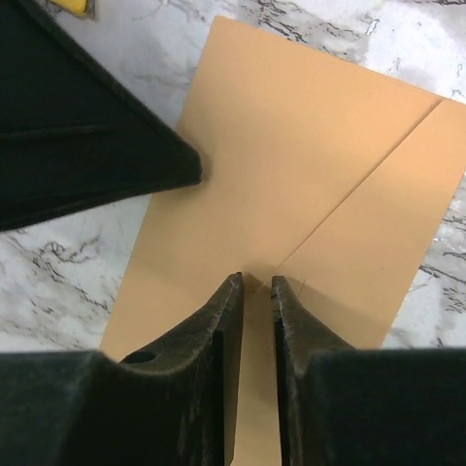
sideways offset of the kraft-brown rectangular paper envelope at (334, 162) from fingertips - Right by 30 millimeters
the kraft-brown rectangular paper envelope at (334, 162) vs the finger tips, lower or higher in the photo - Higher
